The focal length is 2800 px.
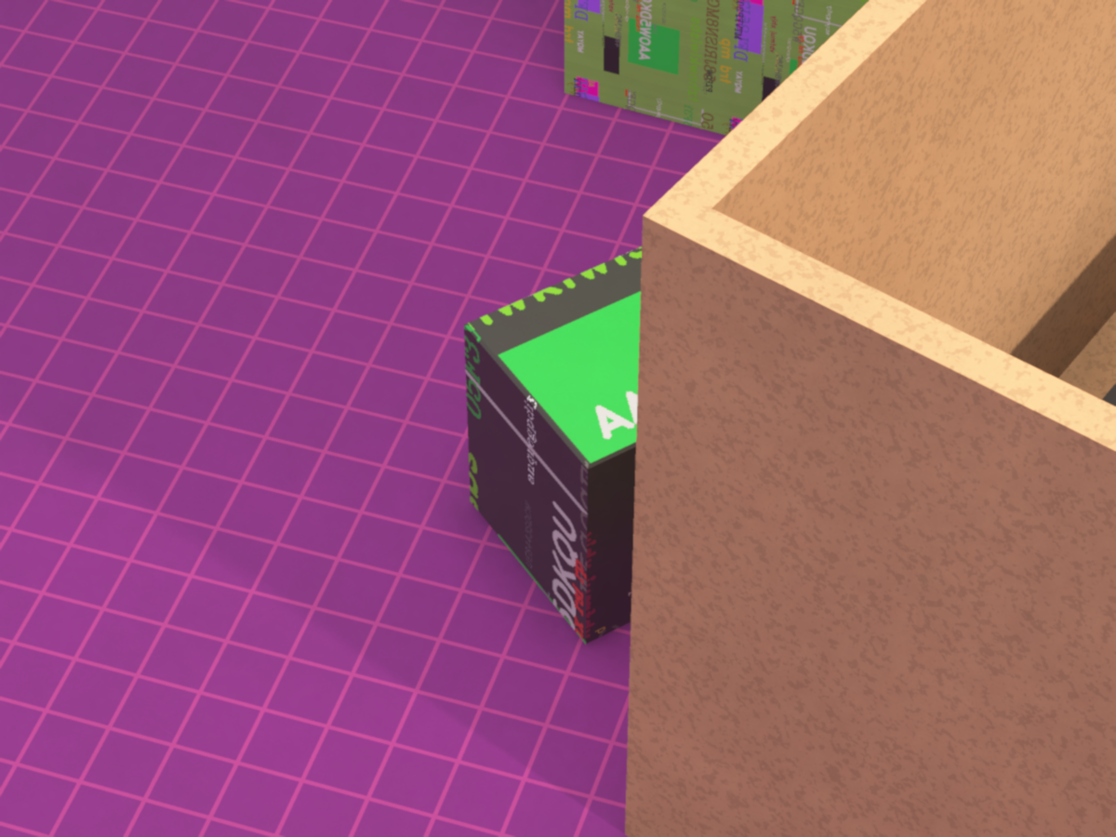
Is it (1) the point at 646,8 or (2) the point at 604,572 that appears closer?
(2) the point at 604,572

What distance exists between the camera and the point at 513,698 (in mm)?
762

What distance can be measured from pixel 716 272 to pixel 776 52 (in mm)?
331

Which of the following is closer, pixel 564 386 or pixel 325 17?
pixel 564 386

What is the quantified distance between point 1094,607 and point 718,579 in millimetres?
103

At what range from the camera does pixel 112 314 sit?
33.95 inches

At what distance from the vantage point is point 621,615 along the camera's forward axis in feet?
2.540

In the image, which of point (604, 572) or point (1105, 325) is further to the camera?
point (1105, 325)

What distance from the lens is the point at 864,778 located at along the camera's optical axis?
646mm

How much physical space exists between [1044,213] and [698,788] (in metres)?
0.186

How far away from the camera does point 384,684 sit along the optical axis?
76.5cm

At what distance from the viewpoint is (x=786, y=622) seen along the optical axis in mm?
627

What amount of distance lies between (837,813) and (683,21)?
1.042 feet

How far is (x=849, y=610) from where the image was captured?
0.610 meters

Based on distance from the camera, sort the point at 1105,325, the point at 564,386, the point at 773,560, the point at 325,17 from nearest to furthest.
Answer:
the point at 773,560 → the point at 564,386 → the point at 1105,325 → the point at 325,17

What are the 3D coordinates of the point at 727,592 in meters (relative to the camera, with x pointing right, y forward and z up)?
(0.038, 0.635, -0.039)

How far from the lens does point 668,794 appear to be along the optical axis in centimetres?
70.6

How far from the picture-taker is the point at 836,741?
2.113ft

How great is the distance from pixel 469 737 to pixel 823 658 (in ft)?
0.506

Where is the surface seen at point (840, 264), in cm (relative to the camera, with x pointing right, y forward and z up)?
(6.5, 64.7, 3.6)

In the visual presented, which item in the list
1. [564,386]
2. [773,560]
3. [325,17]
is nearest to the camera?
[773,560]

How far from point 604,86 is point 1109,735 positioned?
39.8 centimetres

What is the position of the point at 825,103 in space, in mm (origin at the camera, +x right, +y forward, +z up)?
(57, 597, 67)
